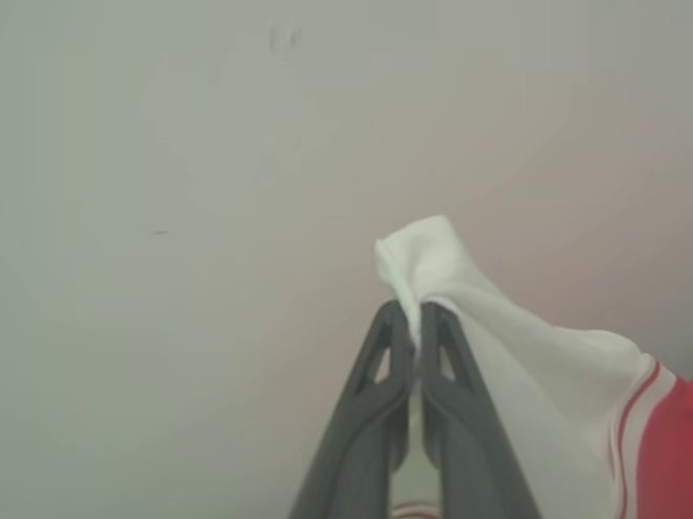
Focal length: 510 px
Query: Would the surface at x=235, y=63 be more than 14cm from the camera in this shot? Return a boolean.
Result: true
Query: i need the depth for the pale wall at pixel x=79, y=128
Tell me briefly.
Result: It's roughly 32.9cm from the lens.
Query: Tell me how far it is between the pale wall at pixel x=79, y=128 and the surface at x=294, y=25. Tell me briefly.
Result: They're about 13.9cm apart.
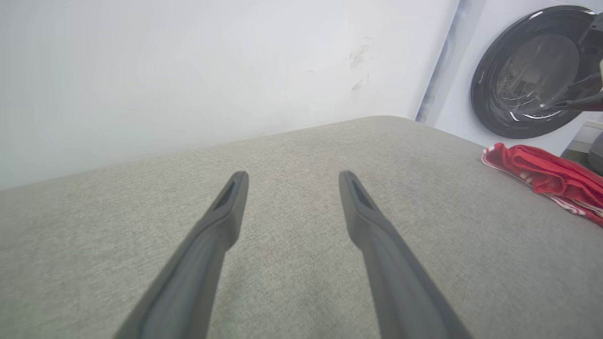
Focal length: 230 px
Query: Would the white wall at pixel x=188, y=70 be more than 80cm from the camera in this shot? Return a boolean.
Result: false
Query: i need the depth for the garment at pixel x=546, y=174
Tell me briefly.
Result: It's roughly 30.6cm from the lens.
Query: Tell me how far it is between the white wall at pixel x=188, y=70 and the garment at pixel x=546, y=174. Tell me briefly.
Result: They're about 60.1cm apart.
